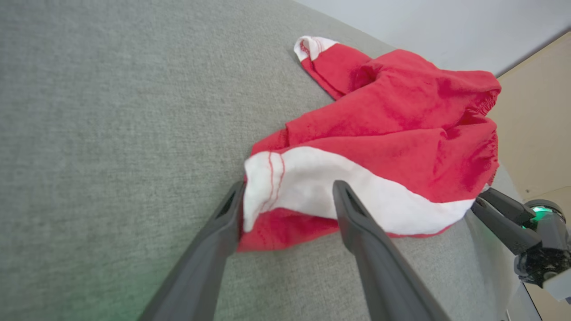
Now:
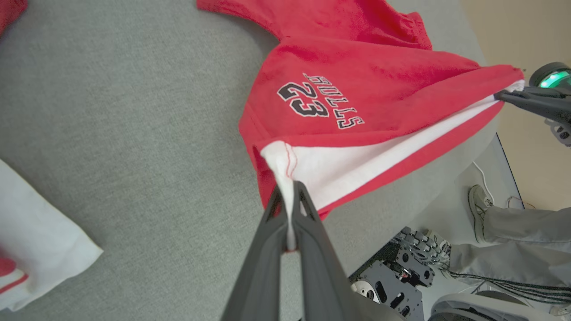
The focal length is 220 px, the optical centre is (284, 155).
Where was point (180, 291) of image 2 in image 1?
out of view
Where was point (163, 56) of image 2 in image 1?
out of view
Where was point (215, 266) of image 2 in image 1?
out of view
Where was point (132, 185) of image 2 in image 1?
out of view
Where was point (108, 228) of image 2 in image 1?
out of view
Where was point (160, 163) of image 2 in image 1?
out of view
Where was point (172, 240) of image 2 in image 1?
out of view
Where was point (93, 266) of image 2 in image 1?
out of view
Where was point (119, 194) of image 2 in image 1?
out of view
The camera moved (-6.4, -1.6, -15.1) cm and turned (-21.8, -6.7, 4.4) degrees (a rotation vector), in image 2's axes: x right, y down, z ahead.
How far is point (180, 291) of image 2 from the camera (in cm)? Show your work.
Match in image 1: out of view, so can't triangulate
Depth by eye ≈ 18.8 cm
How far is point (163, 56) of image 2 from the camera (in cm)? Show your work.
Match in image 1: out of view, so can't triangulate
Depth by eye ≈ 21.4 cm
